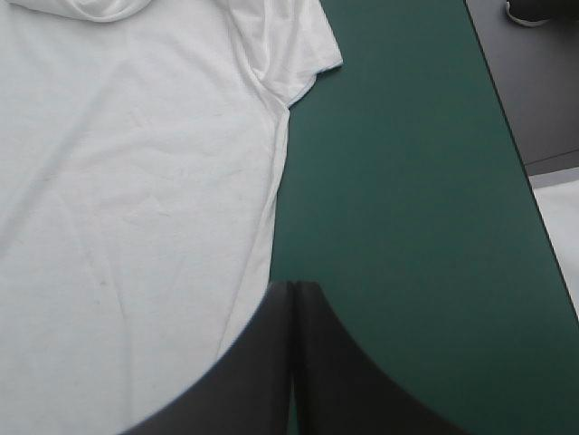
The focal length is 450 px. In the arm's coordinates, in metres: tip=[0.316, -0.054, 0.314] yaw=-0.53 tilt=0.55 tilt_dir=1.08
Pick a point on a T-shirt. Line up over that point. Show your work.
T-shirt: at (143, 121)
Going straight down, the gripper lands at: (294, 293)
Gap right in the image ≈ -0.129 m
Gap up in the image ≈ 0.138 m
Image right, in the arm's axes = (cos(yaw), sin(yaw)) = (cos(-0.53), sin(-0.53)) = (0.863, -0.506)
Image up, in the arm's axes = (-sin(yaw), cos(yaw)) = (0.506, 0.863)
Move = gap right × image right + gap up × image up = -0.129 × (0.863, -0.506) + 0.138 × (0.506, 0.863) = (-0.041, 0.184) m
Goal = tip + move = (0.316, -0.054) + (-0.041, 0.184) = (0.275, 0.130) m
Distance to move = √((-0.041)² + 0.184²) = 0.189 m
Lined up before the move (within 0.02 m)? 0.189 ≥ 0.02, so no
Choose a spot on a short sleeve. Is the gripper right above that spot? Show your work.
Short sleeve: at (290, 45)
Going straight down, the gripper lands at: (294, 293)
Gap right in the image ≈ -0.007 m
Gap up in the image ≈ 0.209 m
Image right, in the arm's axes = (cos(yaw), sin(yaw)) = (cos(-0.53), sin(-0.53)) = (0.863, -0.506)
Image up, in the arm's axes = (-sin(yaw), cos(yaw)) = (0.506, 0.863)
Move = gap right × image right + gap up × image up = -0.007 × (0.863, -0.506) + 0.209 × (0.506, 0.863) = (0.100, 0.184) m
Goal = tip + move = (0.316, -0.054) + (0.100, 0.184) = (0.416, 0.130) m
Distance to move = √(0.100² + 0.184²) = 0.209 m
Lined up (within 0.02 m)? 0.209 ≥ 0.02, so no
